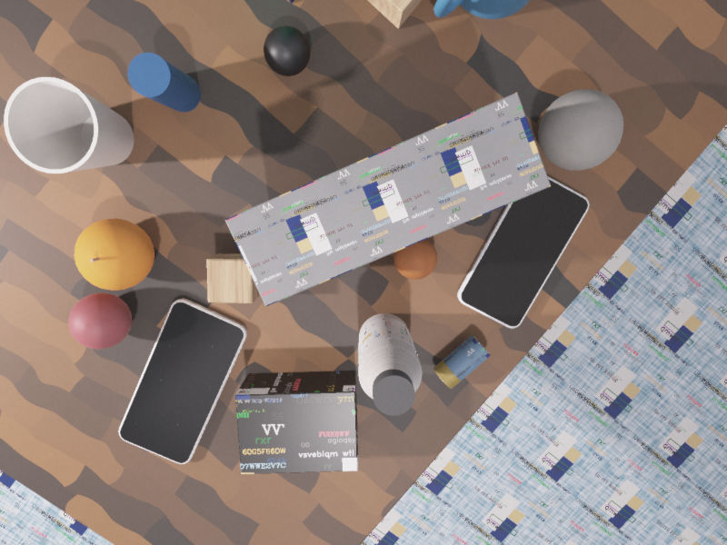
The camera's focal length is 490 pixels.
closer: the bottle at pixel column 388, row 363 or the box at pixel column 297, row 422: bottle
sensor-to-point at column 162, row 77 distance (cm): 37.6
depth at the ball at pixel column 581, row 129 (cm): 39.2
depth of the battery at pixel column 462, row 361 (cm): 46.4
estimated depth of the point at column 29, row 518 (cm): 123.4
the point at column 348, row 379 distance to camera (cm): 46.7
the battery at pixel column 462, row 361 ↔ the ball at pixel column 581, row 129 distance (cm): 22.5
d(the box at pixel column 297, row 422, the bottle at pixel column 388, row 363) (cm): 12.7
